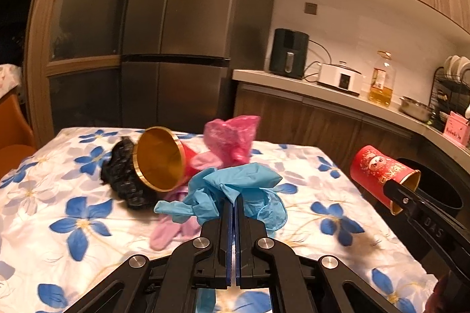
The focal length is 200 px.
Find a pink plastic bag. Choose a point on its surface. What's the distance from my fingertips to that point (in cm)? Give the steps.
Where the fingertips would meet: pixel (233, 206), depth ≈ 13.1 cm
Pink plastic bag: pixel (229, 140), depth ≈ 33.0 cm
Ahead = object depth - fingertip depth = 33.0 - 13.1 = 19.9 cm
Right of the fingertips ≈ -0.6 cm
Down from the fingertips ≈ -5.6 cm
Distance = √(ahead² + right² + down²) = √(19.9² + (-0.6)² + (-5.6)²) = 20.7 cm
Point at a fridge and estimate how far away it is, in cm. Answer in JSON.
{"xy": [198, 16], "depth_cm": 75.1}
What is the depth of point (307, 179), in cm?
40.6
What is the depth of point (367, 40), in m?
1.017
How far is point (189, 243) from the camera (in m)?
0.078
